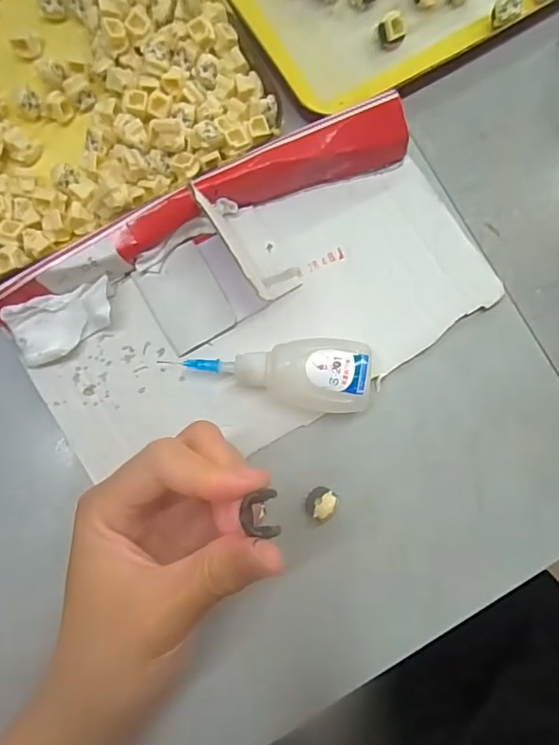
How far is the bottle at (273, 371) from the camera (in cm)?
24.2
